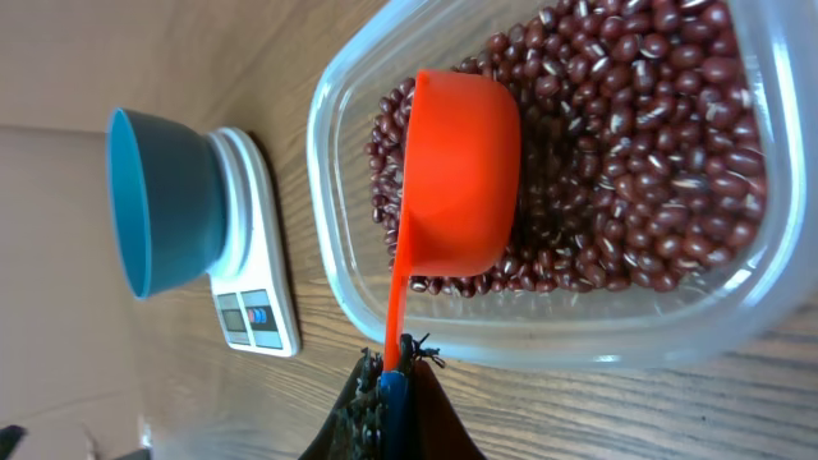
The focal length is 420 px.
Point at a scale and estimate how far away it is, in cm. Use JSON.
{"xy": [248, 272], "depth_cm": 37.6}
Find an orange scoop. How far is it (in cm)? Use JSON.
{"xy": [462, 164], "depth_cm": 11.0}
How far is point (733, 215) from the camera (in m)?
0.10
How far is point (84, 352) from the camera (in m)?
0.93
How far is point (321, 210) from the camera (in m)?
0.18
